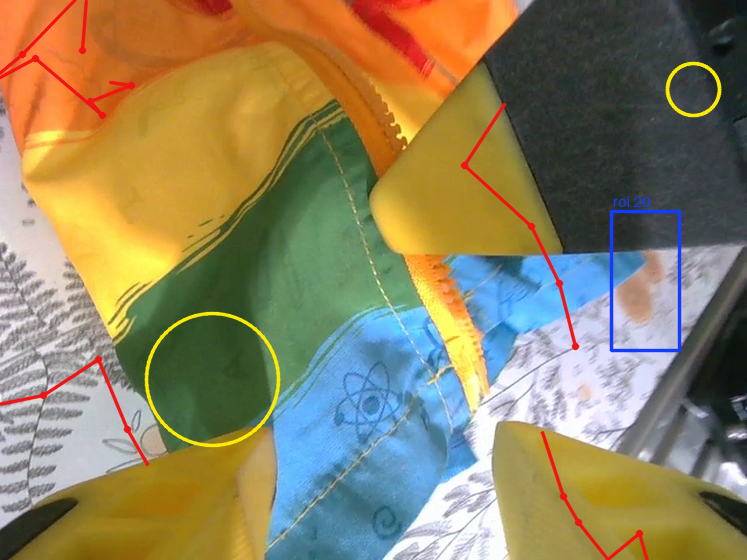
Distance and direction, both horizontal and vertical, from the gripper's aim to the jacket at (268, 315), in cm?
2.7 to the left / 1.8 up
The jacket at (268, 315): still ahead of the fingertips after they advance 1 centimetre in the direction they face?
Yes.
